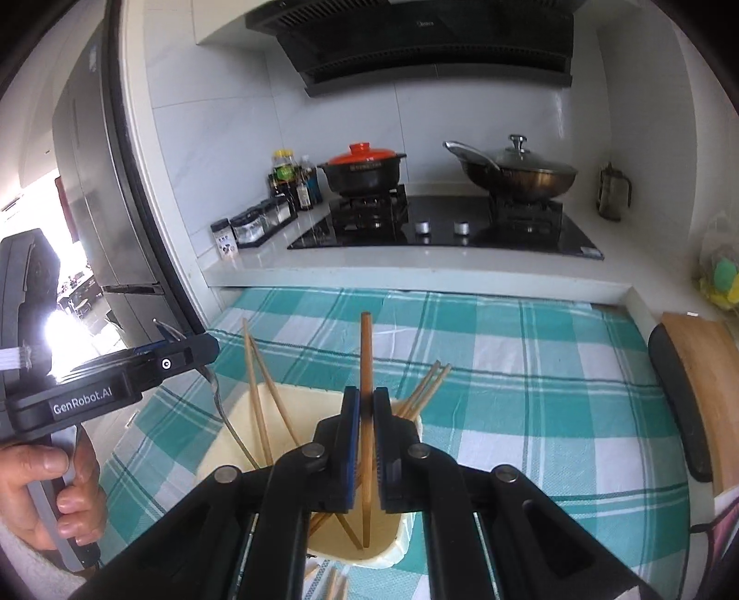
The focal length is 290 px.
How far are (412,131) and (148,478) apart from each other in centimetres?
107.4

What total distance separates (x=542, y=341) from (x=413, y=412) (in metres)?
0.29

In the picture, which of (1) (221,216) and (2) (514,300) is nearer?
(2) (514,300)

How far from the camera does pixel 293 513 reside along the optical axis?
0.172ft

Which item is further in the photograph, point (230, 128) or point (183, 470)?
point (230, 128)

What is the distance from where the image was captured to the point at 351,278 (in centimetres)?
52.4

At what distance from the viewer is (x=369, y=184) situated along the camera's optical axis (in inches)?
24.80

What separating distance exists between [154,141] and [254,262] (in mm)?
414

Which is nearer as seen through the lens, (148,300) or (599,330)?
(599,330)

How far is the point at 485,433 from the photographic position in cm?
27.2

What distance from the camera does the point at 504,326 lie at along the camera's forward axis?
0.39 m

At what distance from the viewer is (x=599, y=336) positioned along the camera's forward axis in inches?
13.07

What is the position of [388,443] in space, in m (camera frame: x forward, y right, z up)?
(0.082, 0.007, -0.038)

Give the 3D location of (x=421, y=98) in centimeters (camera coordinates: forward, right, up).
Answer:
(68.3, 18.0, 69.9)

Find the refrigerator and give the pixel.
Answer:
(92, 184)

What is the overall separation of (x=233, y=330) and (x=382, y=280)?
0.974 feet

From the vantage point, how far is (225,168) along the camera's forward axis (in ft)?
2.19

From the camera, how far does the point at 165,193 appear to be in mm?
500

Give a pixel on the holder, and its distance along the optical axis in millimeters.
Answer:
[216,442], 183 millimeters
